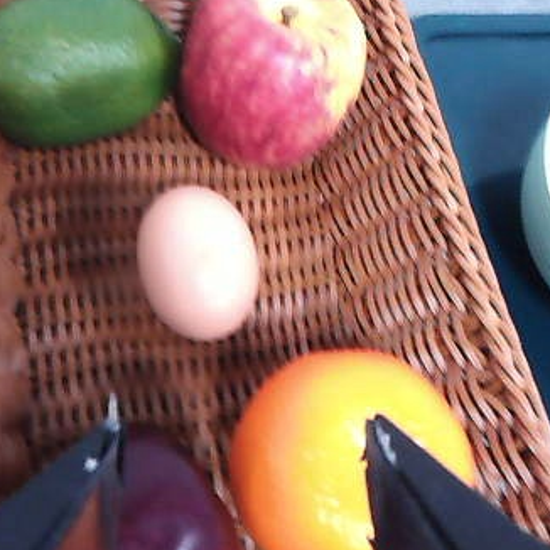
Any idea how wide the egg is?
approx. 4.3cm
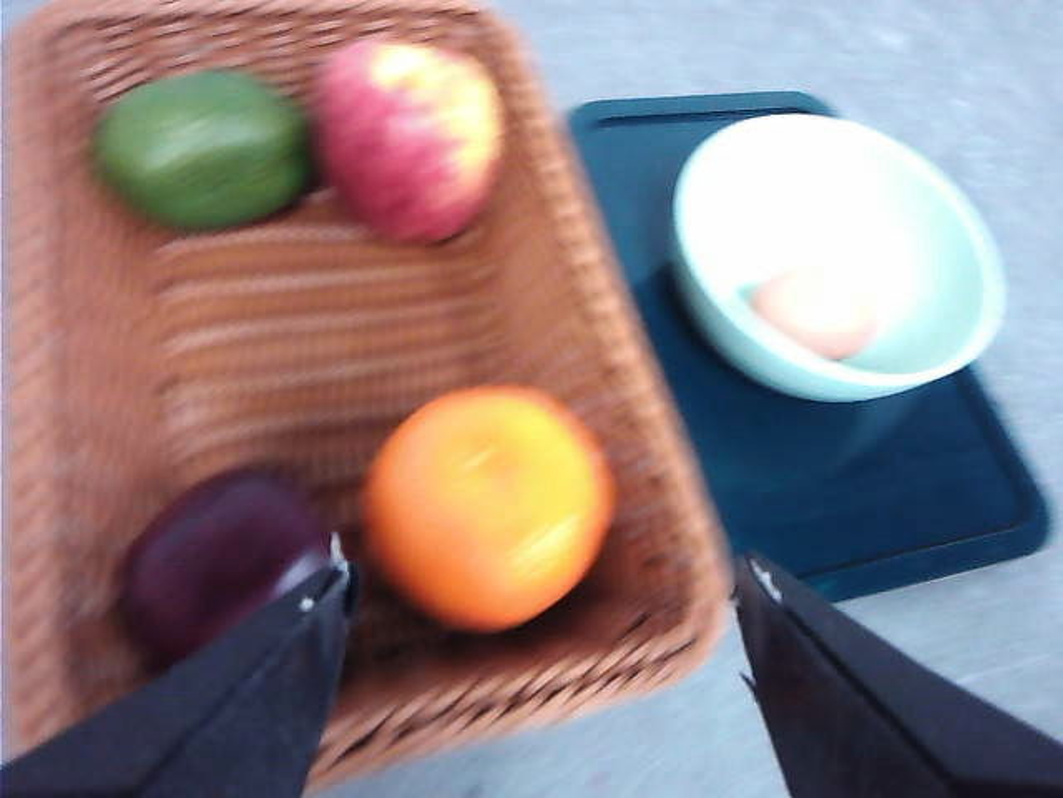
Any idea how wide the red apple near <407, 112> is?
approx. 6.9cm
